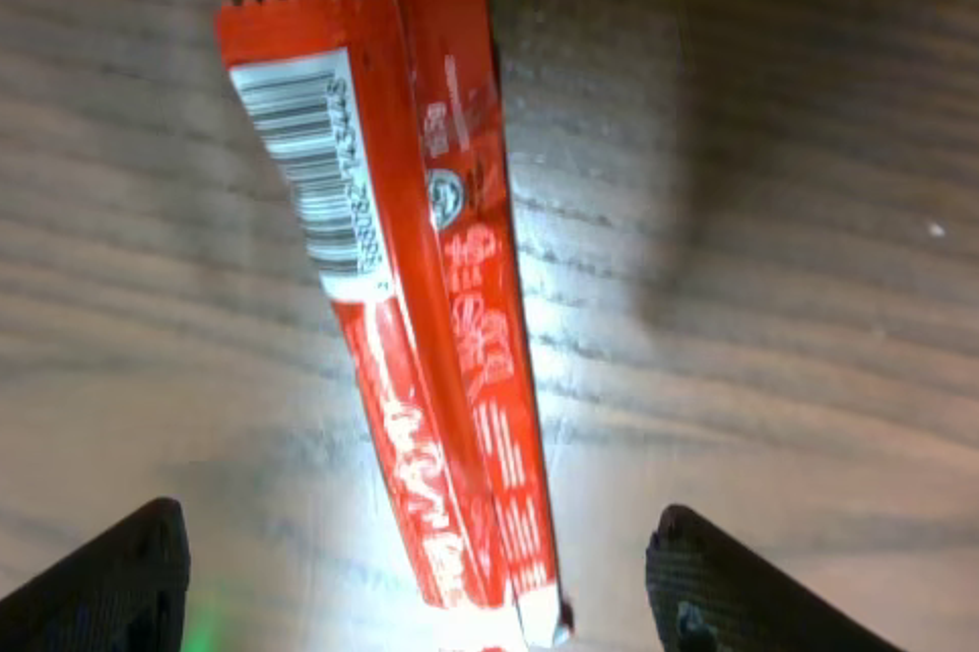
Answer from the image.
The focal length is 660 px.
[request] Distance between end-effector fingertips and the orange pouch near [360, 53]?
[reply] The distance separating the orange pouch near [360, 53] from the fingertips is 7 cm.
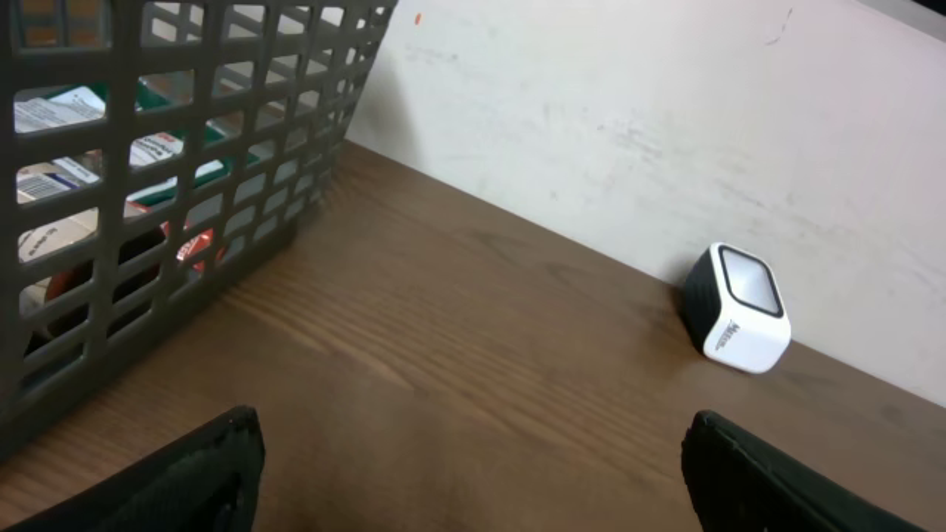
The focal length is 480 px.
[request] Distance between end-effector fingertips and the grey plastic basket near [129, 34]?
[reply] The distance separating the grey plastic basket near [129, 34] from the fingertips is 15 cm.
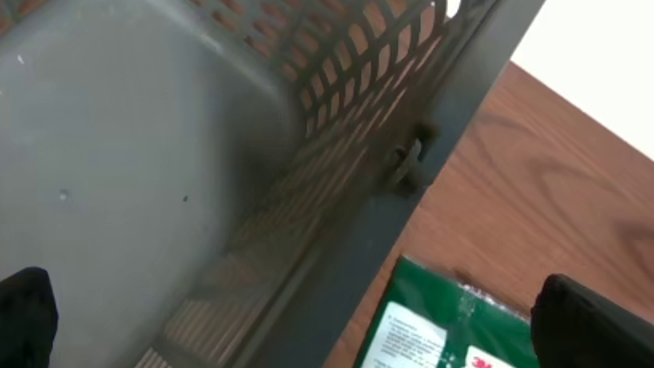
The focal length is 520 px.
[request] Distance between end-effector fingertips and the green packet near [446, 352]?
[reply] The distance separating the green packet near [446, 352] from the fingertips is 36 cm.
